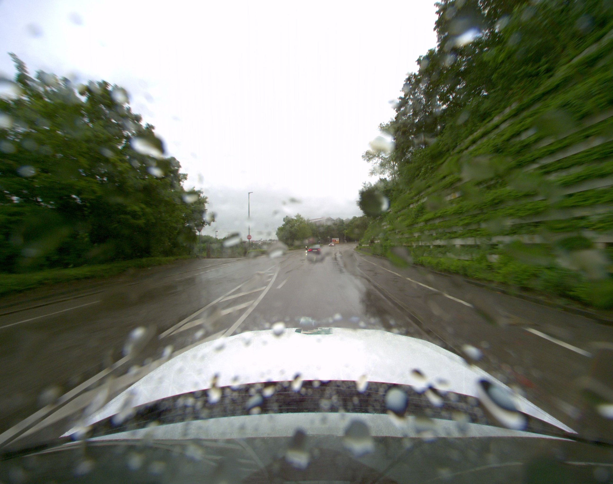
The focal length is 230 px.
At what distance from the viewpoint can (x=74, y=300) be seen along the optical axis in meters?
6.07

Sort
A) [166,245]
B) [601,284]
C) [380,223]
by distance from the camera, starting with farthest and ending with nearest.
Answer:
[380,223]
[166,245]
[601,284]

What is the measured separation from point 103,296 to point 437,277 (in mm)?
10518

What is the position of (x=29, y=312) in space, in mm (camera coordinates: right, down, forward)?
(-6135, 1549, 5011)

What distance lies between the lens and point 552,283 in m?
4.67

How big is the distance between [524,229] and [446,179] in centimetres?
608

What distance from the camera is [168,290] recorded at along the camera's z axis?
7.22 meters

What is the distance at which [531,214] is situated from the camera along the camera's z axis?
20.9ft

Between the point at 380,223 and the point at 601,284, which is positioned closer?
the point at 601,284

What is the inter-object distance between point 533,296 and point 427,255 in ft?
22.1

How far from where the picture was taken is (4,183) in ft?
28.5

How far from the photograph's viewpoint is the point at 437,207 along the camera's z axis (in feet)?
41.4

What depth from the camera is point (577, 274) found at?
4536mm

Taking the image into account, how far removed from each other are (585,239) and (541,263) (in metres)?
1.05

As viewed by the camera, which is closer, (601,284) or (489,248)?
(601,284)

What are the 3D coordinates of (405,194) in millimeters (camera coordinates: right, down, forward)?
(8244, -4020, 20033)

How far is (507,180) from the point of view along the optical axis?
7.71 m

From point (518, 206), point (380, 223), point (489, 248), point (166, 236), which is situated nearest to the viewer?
point (518, 206)

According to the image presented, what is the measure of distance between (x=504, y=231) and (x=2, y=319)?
40.8 ft

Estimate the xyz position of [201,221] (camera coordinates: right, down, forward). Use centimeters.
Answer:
(-946, -162, 1987)

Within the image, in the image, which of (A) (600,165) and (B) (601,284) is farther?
(A) (600,165)

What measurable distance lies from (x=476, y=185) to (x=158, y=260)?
54.0 feet

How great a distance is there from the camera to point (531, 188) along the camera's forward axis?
20.9 feet
